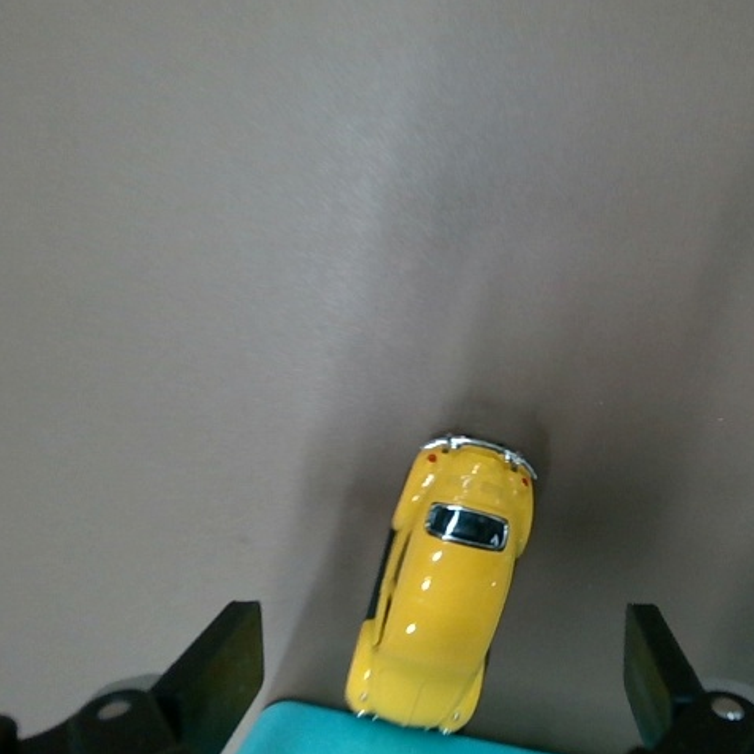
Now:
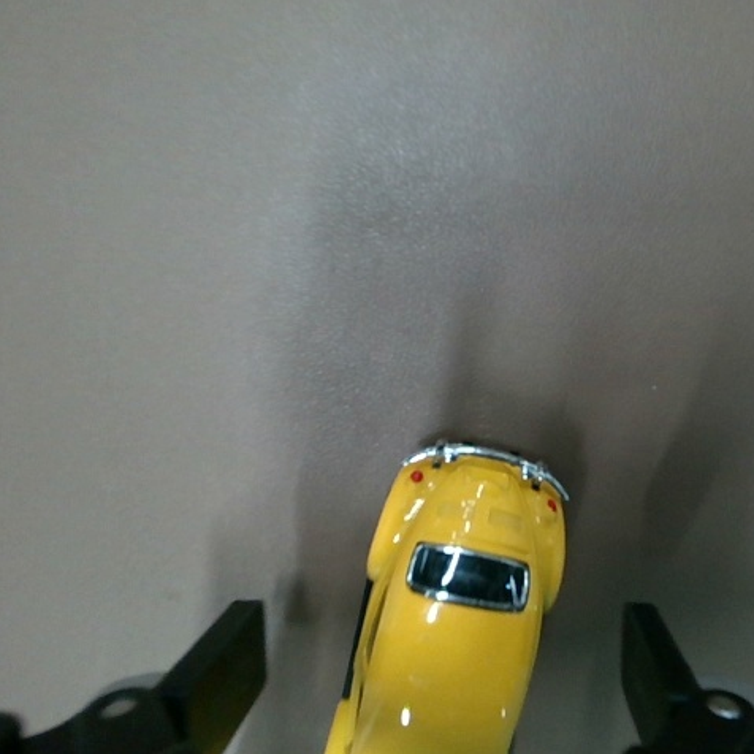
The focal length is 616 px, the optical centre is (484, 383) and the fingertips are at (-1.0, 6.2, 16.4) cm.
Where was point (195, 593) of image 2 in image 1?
[262, 538]
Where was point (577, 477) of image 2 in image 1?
[543, 465]
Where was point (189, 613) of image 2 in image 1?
[255, 553]
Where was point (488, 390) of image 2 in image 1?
[484, 398]
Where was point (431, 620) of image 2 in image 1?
[437, 558]
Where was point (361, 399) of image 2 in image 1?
[395, 389]
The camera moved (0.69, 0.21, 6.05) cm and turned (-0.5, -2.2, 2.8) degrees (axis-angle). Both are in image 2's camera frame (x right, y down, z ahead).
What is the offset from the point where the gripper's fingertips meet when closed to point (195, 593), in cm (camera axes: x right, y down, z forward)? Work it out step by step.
In image 1: (262, 538)
Lens distortion: small
Corrected for the turn = (262, 538) rotated by (0.5, 2.2, -2.8) degrees = (296, 540)
Disparity in x = 296 - 195 = 101 px
Pixels from centre = 296 - 484 = -188 px
Depth = (focal length * move right - pixels from centre * move ahead) / disparity = (616 * 0.69 - (-188) * 6.05) / 101 = (425.04 - (-1137.4)) / 101 = 1562.44 / 101 = 15.5 cm
Right of the camera = (x - centre x) * depth / focal length = (195 - 484) * 15.5 / 616 = -7.3 cm
Down from the camera = (y - centre y) * depth / focal length = (593 - 383) * 15.5 / 616 = 5.3 cm
Offset = (right, down, depth) - fingertips = (-7.3, 5.3, 15.5) - (-1.0, 6.2, 16.4) = (-6.3, -0.9, -0.9) cm
If I closed now, would that point be between the fingertips? no
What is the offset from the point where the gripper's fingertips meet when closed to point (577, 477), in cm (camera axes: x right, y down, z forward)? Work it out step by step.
In image 1: (543, 465)
Lens distortion: small
Corrected for the turn = (543, 465) rotated by (0.5, 2.2, -2.8) degrees = (571, 456)
Disparity in y = 456 - 477 = -21 px
Pixels from centre = 456 - 383 = 73 px
Depth = (focal length * move down - pixels from centre * move ahead) / disparity = (616 * 0.21 - 73 * 6.05) / (-21) = (129.36 - 441.65) / (-21) = -312.29 / (-21) = 14.9 cm
Right of the camera = (x - centre x) * depth / focal length = (577 - 484) * 14.9 / 616 = 2.2 cm
Down from the camera = (y - centre y) * depth / focal length = (477 - 383) * 14.9 / 616 = 2.3 cm
Offset = (right, down, depth) - fingertips = (2.2, 2.3, 14.9) - (-1.0, 6.2, 16.4) = (3.2, -3.9, -1.5) cm
If I closed now, would that point be between the fingertips? no
